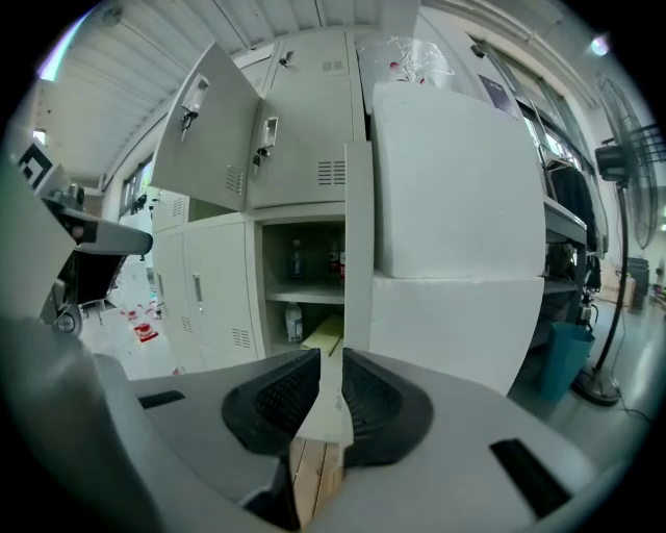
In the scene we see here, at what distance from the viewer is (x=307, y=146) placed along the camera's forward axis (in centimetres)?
33.3

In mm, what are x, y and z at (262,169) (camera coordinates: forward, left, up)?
(350, 184, 266)

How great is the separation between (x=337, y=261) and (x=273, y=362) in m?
0.644

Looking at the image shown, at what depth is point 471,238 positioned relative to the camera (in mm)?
265

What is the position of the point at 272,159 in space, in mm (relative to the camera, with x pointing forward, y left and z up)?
(345, 159, 289)

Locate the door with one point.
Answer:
[358,250]

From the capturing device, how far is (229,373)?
0.208 feet

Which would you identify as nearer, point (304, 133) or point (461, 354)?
point (461, 354)

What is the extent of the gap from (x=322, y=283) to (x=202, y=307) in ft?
1.449

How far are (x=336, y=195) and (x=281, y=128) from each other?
0.860 ft

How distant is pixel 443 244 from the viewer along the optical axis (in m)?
0.275

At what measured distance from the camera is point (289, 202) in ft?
1.162

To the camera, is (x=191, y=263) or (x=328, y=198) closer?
(x=328, y=198)

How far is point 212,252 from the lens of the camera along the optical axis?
0.411m

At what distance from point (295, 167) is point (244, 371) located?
16.40 inches

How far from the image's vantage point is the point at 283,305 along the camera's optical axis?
1.839 ft

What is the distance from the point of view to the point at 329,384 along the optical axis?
0.406 metres

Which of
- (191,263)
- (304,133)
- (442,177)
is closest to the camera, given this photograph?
(442,177)
